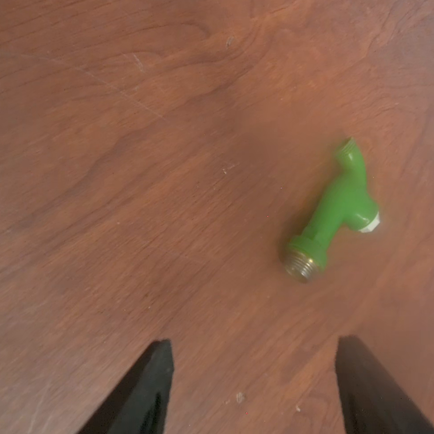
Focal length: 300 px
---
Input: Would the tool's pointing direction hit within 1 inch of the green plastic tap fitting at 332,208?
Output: Nope.
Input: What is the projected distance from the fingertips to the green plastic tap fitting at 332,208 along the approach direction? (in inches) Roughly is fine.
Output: About 4 inches.
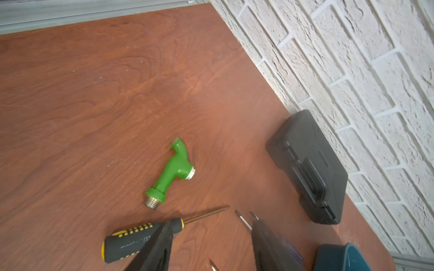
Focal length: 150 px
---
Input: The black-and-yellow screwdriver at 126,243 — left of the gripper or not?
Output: Yep.
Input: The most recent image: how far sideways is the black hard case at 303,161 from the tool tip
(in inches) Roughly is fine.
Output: 8 inches to the right.
